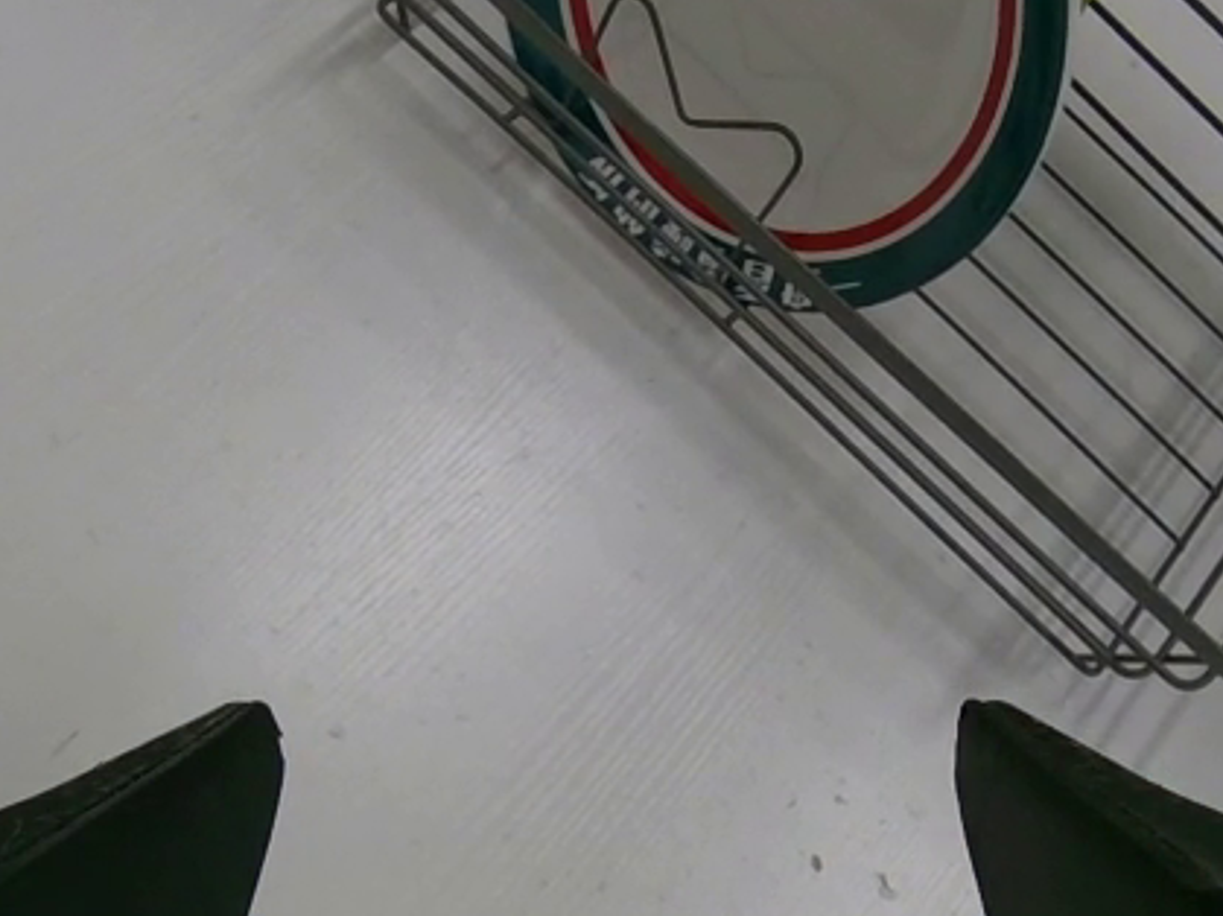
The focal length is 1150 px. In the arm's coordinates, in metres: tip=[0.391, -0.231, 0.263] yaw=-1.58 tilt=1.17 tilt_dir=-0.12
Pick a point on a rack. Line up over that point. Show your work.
Rack: at (1180, 412)
Where the gripper would land: (463, 839)
Error right in the image ~ 0.294 m
Error up in the image ~ 0.178 m
Image right, in the arm's axes = (cos(yaw), sin(yaw)) = (cos(-1.58), sin(-1.58)) = (-0.009, -1.000)
Image up, in the arm's axes = (-sin(yaw), cos(yaw)) = (1.000, -0.009)
Move = error right * image right + error up * image up = 0.294 * (-0.009, -1.000) + 0.178 * (1.000, -0.009) = (0.175, -0.296) m
New position = tip + move = (0.391, -0.231) + (0.175, -0.296) = (0.566, -0.527) m
Length of the move = sqrt(0.175**2 + (-0.296)**2) = 0.344 m
Lined up before moving (within 0.02 m)? 0.344 >= 0.02, so no
